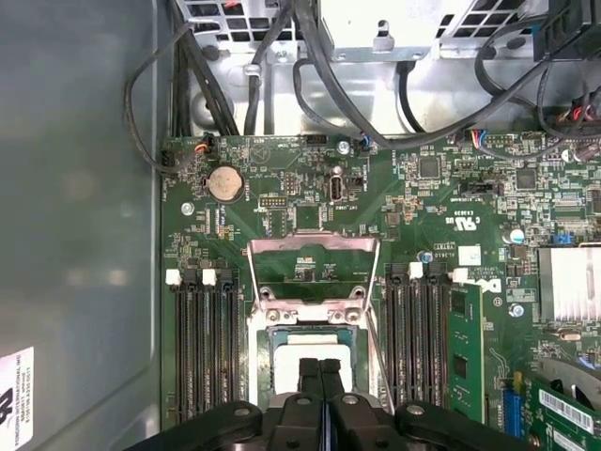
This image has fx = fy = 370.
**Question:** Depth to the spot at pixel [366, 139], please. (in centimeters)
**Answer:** Roughly 20.2 centimeters.

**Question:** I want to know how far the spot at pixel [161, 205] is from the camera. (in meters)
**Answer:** Depth: 0.227 meters.

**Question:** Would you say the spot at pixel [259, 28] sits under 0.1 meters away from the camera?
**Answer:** no

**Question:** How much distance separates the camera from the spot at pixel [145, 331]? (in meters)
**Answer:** It's about 0.207 meters away.

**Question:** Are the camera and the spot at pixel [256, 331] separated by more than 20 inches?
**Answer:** no

